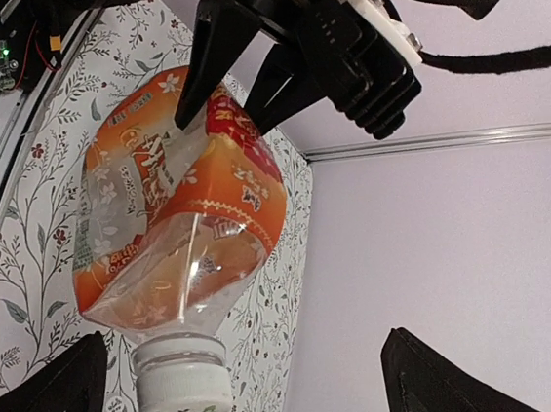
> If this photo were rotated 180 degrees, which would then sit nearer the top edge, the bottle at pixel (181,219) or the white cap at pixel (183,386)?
the white cap
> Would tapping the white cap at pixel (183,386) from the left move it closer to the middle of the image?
yes
